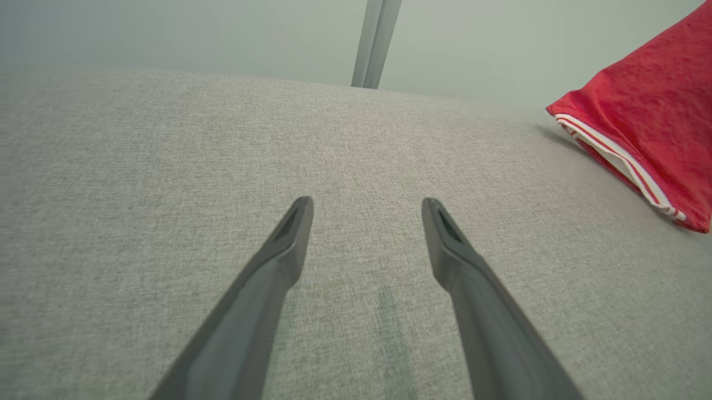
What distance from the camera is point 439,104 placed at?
0.36m

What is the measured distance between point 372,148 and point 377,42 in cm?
47.9

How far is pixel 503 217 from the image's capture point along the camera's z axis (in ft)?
0.64

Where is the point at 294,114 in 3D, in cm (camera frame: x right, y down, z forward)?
(-5.5, -6.9, 24.5)

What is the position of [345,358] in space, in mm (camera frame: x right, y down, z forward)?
(-4, 70, 111)

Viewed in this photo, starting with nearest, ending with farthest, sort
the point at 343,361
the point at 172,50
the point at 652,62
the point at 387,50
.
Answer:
1. the point at 343,361
2. the point at 652,62
3. the point at 172,50
4. the point at 387,50

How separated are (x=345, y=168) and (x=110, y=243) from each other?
137mm

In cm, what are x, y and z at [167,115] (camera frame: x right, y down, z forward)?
(-14.2, -5.6, 20.2)

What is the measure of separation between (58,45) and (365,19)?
0.57 metres

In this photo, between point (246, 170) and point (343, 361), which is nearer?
point (343, 361)

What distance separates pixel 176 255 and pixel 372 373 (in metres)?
0.10

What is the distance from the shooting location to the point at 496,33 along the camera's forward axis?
0.65 metres

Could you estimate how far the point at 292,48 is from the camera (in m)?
0.56

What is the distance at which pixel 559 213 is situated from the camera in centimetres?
21.5

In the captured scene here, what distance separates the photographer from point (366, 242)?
0.15 metres

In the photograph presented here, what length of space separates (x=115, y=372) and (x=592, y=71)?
115.4 centimetres

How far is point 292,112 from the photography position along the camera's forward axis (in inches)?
9.67

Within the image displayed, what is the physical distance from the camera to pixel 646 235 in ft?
0.74

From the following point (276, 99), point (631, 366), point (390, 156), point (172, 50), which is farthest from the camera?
point (172, 50)

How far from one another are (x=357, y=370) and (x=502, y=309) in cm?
7.3

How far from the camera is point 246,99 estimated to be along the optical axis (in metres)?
0.25

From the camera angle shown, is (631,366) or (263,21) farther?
(263,21)

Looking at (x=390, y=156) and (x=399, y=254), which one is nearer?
(x=399, y=254)
